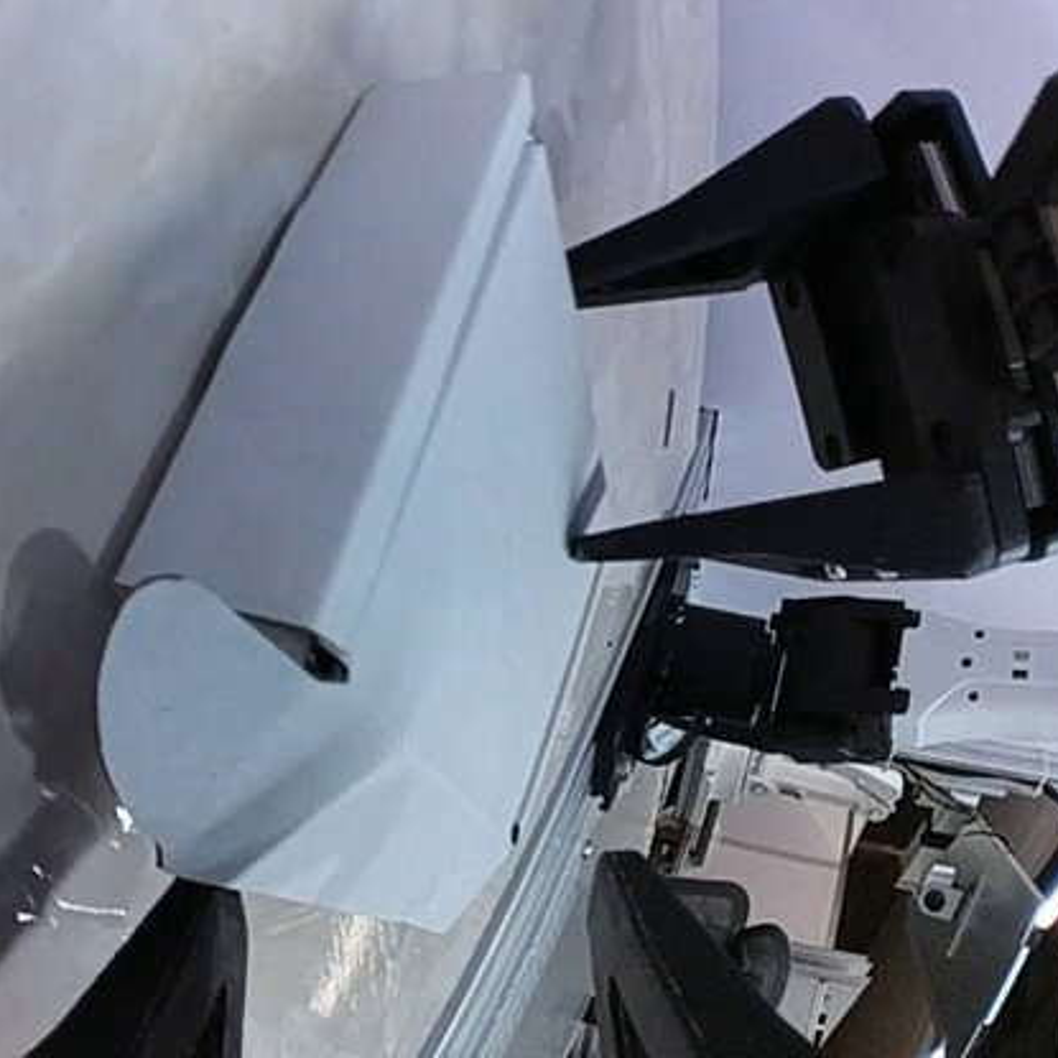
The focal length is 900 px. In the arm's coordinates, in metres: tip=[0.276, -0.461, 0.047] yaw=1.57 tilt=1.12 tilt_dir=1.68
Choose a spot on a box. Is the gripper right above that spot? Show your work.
Box: pixel (376, 470)
Where the gripper would land: (319, 861)
Offset right in the image ≈ 0.011 m
Offset up in the image ≈ 0.047 m
Image right, in the arm's axes = (cos(yaw), sin(yaw)) = (cos(1.57), sin(1.57)) = (0.001, 1.000)
Image up, in the arm's axes = (-sin(yaw), cos(yaw)) = (-1.000, 0.001)
Move = offset right · image right + offset up · image up = 0.011 · (0.001, 1.000) + 0.047 · (-1.000, 0.001) = (-0.047, 0.011) m
Target = tip + move = (0.276, -0.461) + (-0.047, 0.011) = (0.229, -0.450) m
Length of the move = √((-0.047)² + 0.011²) = 0.048 m
Lined up (within 0.02 m)? 0.048 ≥ 0.02, so no
